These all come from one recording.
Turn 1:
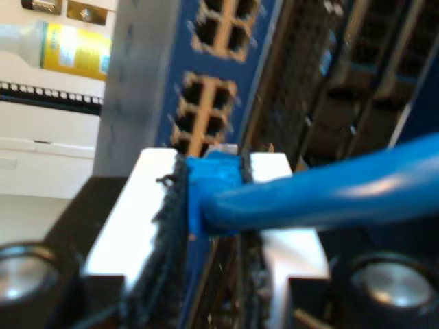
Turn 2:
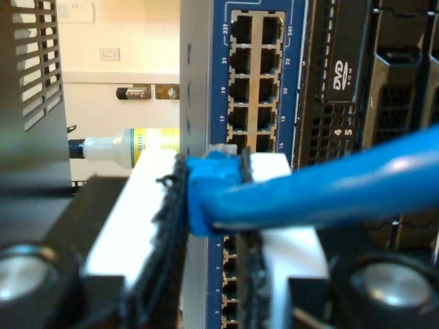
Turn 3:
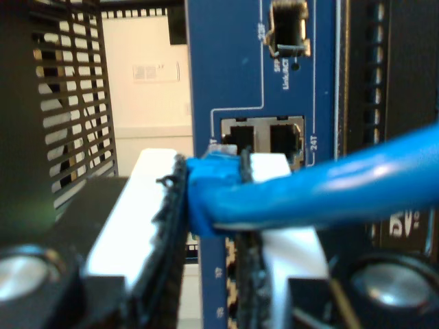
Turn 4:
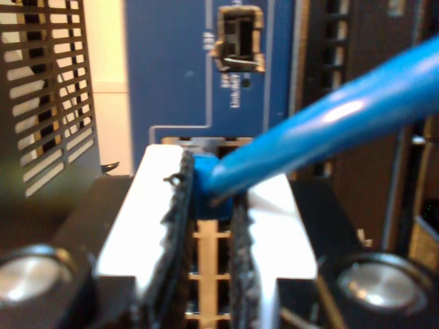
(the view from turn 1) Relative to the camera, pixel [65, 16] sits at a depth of 237.3 cm.
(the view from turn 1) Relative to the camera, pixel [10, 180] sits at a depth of 270.2 cm.
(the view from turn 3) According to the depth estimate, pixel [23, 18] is 31.2 cm from the camera.
